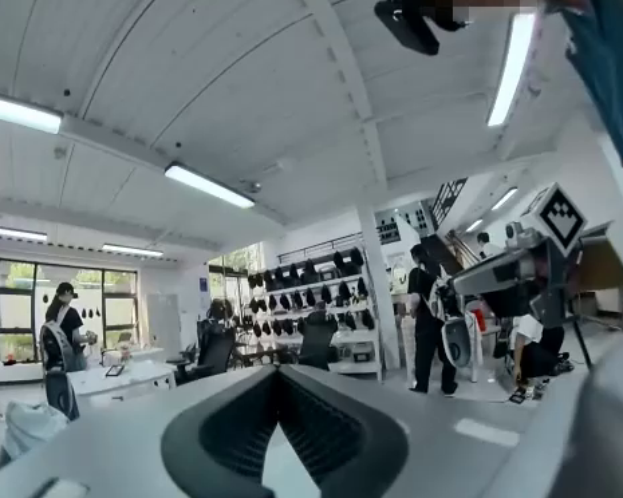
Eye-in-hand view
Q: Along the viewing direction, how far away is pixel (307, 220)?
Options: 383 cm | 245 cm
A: 383 cm
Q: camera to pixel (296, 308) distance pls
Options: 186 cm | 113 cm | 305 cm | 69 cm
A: 305 cm
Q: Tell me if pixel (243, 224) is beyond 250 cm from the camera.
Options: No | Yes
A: Yes
